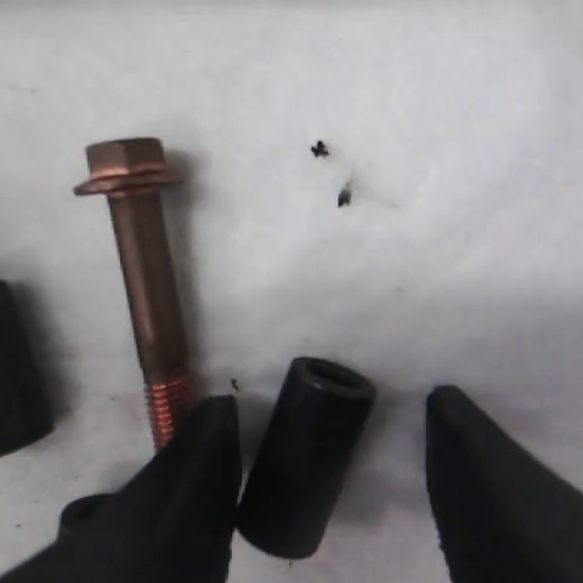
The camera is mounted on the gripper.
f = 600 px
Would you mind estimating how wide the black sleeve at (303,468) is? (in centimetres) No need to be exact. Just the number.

2

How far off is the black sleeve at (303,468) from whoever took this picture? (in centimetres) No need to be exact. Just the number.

11

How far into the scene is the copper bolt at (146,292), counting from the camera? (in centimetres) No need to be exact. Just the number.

12

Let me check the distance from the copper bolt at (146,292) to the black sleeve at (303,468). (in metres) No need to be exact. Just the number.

0.05

